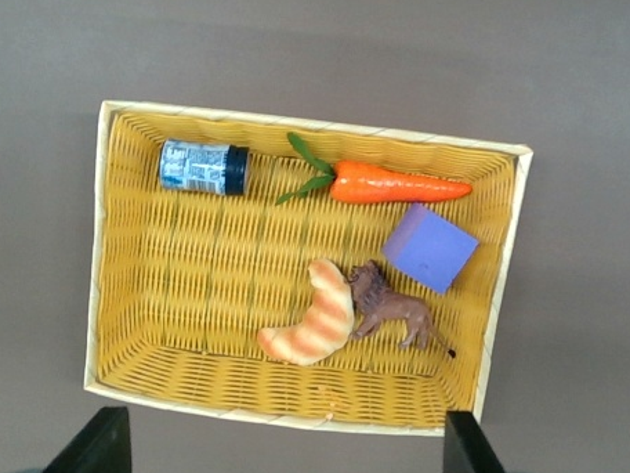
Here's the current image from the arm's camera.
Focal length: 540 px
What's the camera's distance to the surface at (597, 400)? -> 586 millimeters
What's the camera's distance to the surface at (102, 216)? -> 493 millimeters
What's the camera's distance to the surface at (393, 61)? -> 525 millimeters
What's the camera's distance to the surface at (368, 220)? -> 550 millimeters
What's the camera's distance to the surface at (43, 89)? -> 531 millimeters
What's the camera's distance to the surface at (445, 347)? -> 557 millimeters
